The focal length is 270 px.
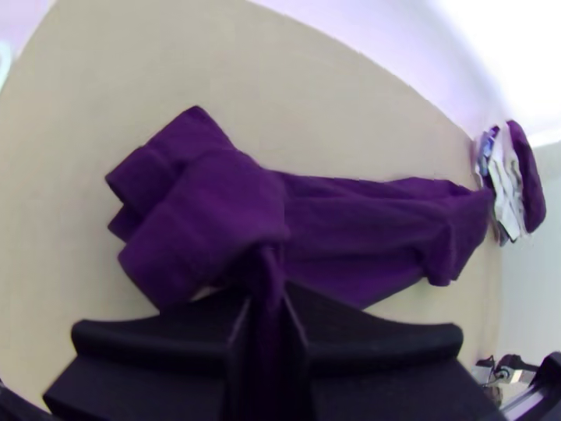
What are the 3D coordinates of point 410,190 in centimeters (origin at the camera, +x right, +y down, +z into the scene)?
(18.2, -2.8, 34.6)

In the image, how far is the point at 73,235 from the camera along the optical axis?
0.513 feet

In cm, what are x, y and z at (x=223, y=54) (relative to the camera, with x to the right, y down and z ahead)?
(-6.0, -16.9, 25.1)

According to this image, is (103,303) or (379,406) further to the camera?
(103,303)

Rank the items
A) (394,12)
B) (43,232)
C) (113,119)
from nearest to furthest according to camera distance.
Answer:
(43,232), (113,119), (394,12)

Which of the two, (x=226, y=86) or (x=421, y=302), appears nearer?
(x=226, y=86)

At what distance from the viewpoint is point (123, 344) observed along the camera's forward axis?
0.118 feet

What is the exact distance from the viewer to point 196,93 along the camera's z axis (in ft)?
0.75

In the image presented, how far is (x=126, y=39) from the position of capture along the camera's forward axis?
0.644ft

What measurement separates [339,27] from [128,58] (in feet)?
1.35

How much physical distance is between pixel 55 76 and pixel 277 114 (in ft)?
0.76

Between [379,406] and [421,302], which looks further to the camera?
[421,302]

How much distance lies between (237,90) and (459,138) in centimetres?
61.7

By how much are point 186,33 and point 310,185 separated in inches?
8.40

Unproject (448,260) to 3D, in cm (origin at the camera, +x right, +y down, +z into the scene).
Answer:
(24.8, 7.1, 33.6)

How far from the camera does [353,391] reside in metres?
0.04

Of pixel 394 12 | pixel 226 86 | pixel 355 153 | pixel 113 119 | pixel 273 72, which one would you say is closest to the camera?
pixel 113 119

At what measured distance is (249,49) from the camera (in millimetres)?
270

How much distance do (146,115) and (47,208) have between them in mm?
115

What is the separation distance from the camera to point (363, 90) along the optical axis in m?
0.37

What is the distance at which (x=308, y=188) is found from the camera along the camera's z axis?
0.851 feet

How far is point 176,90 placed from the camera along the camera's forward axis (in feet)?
0.71

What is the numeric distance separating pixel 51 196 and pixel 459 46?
73.8 cm
